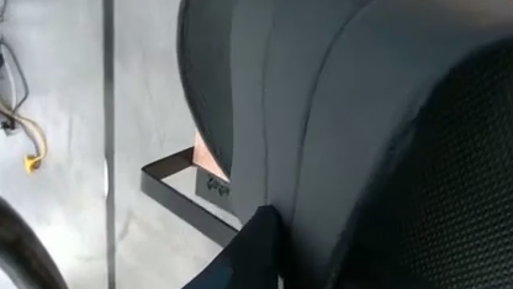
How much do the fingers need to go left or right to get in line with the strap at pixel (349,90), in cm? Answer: 0.9cm right.
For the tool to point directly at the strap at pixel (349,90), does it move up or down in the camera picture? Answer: Up.
